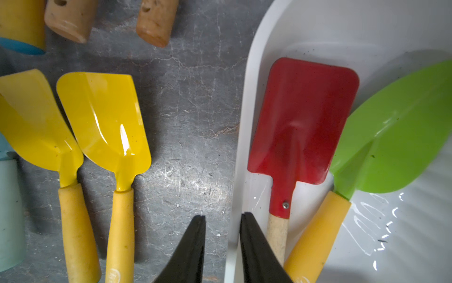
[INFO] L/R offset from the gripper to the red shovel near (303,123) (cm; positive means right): +6.3
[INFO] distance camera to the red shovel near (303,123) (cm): 12.6
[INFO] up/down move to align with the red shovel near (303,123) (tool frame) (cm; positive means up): +4.1
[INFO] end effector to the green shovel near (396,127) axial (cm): 4.9
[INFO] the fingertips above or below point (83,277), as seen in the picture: above
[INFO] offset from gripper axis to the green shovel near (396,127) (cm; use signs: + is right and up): [+13.1, +4.0]
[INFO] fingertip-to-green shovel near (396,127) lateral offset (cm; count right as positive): +13.1
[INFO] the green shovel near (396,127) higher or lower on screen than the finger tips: higher
